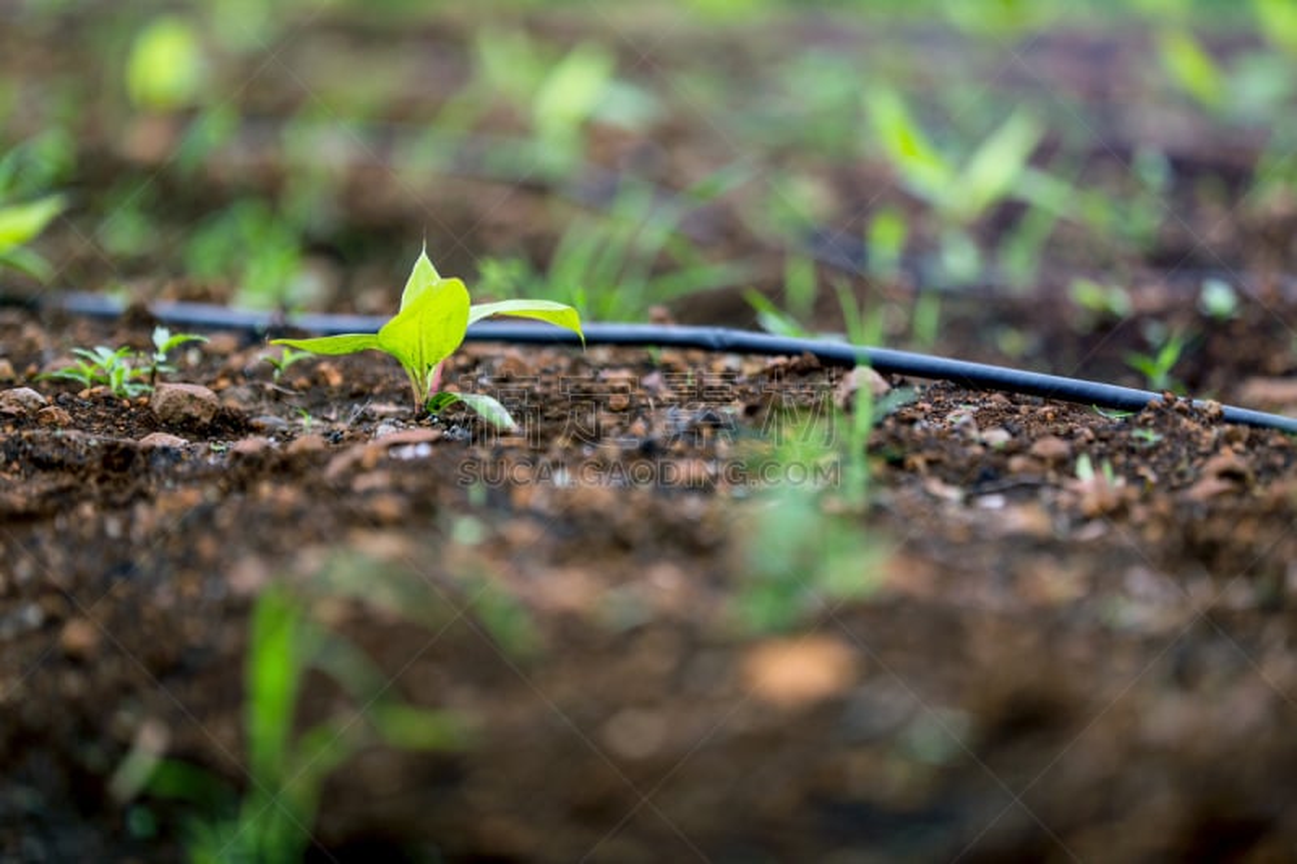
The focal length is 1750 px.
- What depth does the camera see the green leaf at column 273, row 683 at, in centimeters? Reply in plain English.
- In camera coordinates, the green leaf at column 273, row 683 has a depth of 70.2 cm.
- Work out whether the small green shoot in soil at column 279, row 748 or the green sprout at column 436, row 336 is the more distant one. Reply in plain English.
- Of the pair the small green shoot in soil at column 279, row 748 and the green sprout at column 436, row 336, the one farther out is the green sprout.
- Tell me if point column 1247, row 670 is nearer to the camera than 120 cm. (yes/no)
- yes
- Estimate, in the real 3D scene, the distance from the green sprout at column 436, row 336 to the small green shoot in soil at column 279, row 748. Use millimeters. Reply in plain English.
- In the real scene, the green sprout at column 436, row 336 and the small green shoot in soil at column 279, row 748 are separated by 251 mm, point to point.
